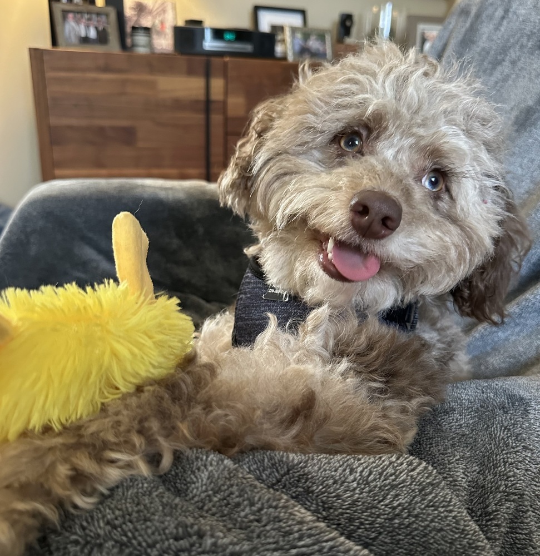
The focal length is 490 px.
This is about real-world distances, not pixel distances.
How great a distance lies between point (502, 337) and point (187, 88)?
8.25 ft

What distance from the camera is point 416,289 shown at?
991 millimetres

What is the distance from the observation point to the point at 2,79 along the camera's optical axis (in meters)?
3.23

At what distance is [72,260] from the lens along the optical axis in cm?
153

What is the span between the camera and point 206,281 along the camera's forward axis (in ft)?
5.51

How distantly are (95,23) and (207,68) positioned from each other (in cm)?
71

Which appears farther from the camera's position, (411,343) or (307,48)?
(307,48)

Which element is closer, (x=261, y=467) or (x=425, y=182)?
(x=261, y=467)

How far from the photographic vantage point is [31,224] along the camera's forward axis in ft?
4.87

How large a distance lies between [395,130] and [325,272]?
12.5 inches

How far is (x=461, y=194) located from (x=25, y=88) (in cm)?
326

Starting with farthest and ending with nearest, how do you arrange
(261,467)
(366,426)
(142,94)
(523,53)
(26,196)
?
(142,94)
(26,196)
(523,53)
(366,426)
(261,467)

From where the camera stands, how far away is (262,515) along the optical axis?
46 cm

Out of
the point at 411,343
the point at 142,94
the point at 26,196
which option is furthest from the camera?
the point at 142,94

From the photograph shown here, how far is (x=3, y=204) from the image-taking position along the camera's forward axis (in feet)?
10.9

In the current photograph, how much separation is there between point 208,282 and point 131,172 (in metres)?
1.77

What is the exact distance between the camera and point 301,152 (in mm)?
994

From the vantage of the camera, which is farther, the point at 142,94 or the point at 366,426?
the point at 142,94

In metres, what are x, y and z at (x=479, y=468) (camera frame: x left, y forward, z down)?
(-0.29, 0.67, 0.26)

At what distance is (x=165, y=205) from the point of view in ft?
5.19

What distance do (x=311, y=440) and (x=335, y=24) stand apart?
3882mm

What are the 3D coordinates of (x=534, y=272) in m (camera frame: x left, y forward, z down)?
(-0.68, 1.26, -0.01)

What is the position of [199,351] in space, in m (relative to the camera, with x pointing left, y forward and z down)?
(0.12, 0.87, 0.13)
